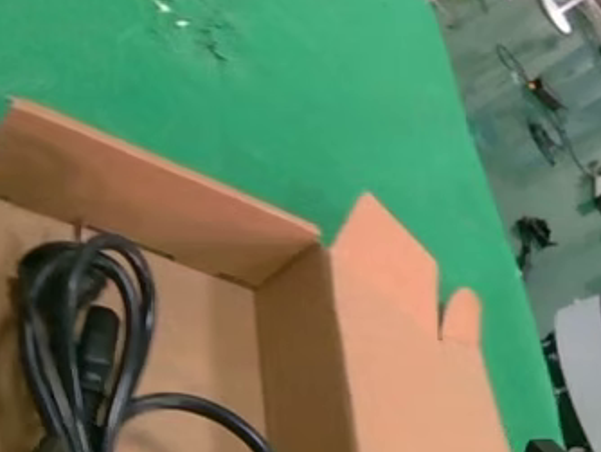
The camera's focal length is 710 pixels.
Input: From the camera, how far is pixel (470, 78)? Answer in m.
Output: 3.3
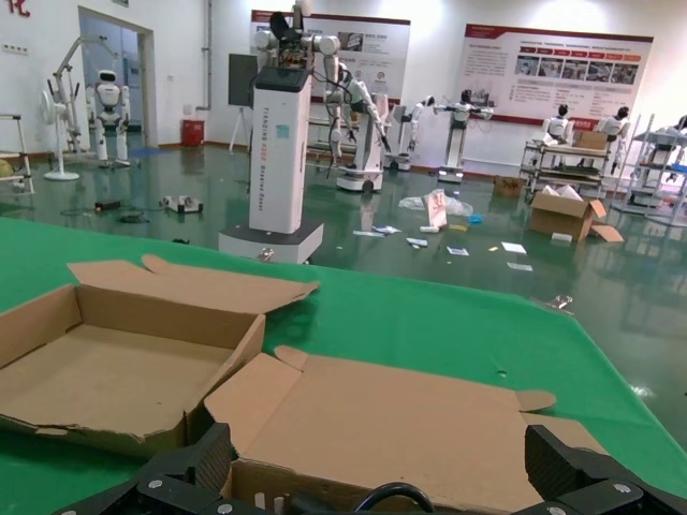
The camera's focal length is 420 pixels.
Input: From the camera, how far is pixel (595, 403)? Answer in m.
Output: 0.5
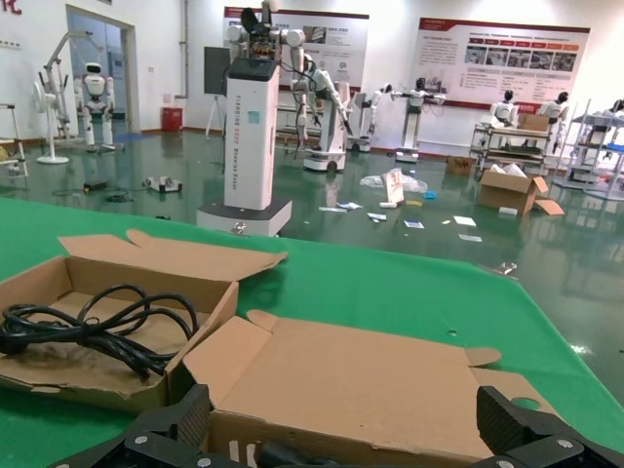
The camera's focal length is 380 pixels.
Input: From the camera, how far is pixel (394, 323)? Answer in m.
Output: 0.5
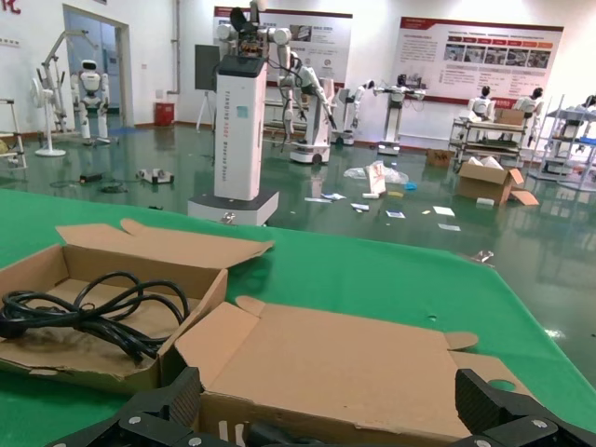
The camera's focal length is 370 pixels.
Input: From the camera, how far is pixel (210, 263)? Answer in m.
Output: 0.5
